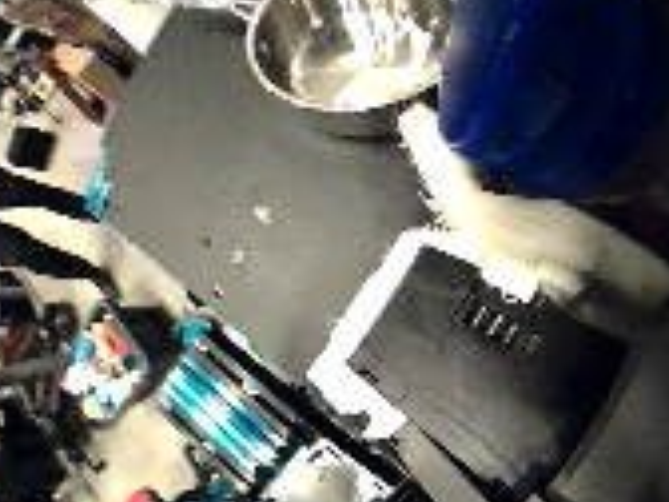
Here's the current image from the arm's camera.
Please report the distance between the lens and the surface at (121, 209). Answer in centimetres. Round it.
Approx. 38 cm
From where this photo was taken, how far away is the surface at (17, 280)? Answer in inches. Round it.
Approx. 69 in
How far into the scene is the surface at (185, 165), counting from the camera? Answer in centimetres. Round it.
Approx. 36 cm
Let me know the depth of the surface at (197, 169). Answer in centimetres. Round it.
Approx. 35 cm
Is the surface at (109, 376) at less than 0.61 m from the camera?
Nope
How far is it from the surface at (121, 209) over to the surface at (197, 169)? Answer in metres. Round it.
Approx. 0.15 m
